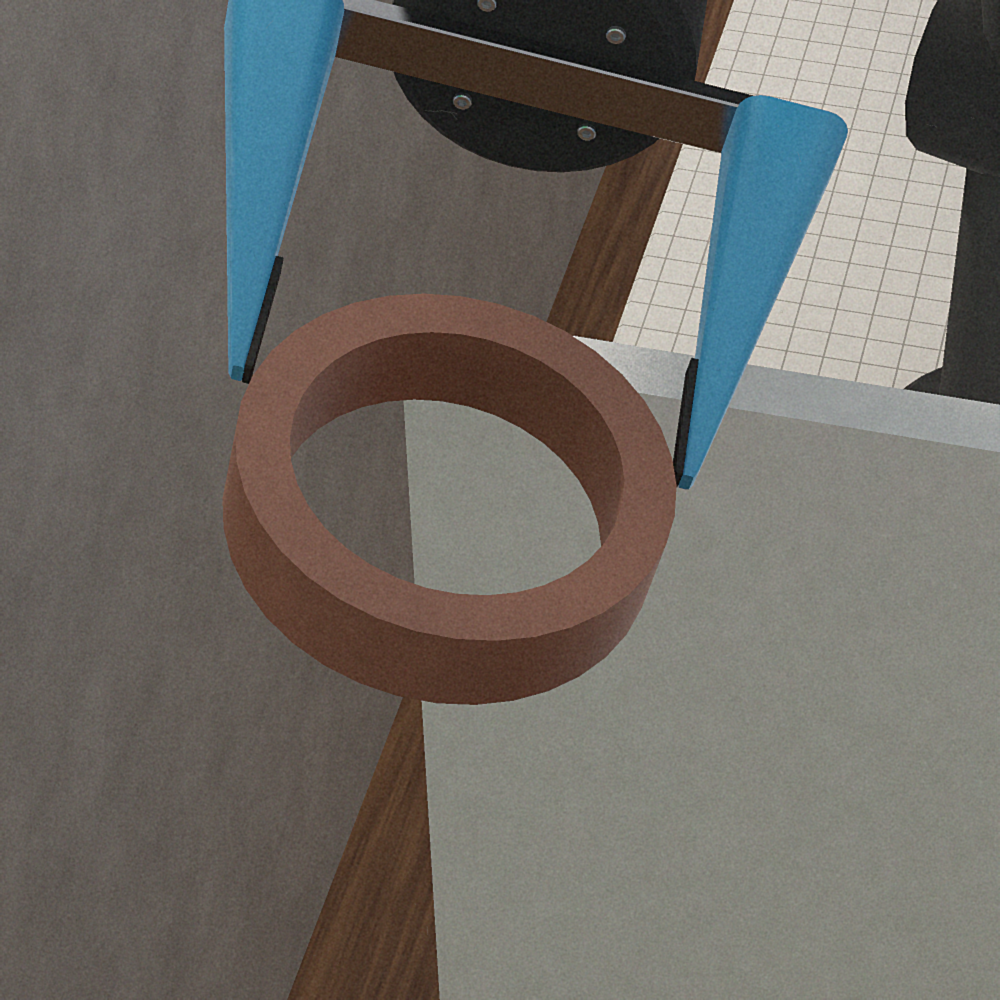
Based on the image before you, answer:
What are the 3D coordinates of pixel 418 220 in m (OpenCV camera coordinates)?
(-0.051, -0.176, 1.790)

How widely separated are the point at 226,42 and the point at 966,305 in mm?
368

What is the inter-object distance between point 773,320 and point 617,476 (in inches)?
21.09

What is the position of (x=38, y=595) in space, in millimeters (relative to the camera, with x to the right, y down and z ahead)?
(-201, 42, 1238)

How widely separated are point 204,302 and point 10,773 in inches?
10.81

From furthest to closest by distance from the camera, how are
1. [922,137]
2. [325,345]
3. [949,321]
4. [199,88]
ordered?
[199,88]
[949,321]
[922,137]
[325,345]

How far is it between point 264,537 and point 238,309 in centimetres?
7.1

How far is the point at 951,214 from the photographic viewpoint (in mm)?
1216

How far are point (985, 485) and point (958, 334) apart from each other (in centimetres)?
19.5

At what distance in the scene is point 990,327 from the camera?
100.0 centimetres

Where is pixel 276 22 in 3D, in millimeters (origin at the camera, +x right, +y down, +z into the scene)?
(-56, -120, 712)

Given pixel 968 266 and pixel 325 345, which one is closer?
pixel 325 345

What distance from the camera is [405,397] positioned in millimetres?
673

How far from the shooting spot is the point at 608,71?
73.1 cm

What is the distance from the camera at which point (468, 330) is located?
0.659 meters

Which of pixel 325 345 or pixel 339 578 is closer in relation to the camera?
pixel 339 578

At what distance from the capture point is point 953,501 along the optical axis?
0.841 metres

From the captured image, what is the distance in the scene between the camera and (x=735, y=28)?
1.315 meters

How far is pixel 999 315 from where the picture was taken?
39.11 inches

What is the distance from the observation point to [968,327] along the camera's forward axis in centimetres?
100.9

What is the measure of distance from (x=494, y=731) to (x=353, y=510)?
2.592 feet

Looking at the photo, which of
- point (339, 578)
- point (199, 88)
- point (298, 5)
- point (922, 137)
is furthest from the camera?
point (199, 88)
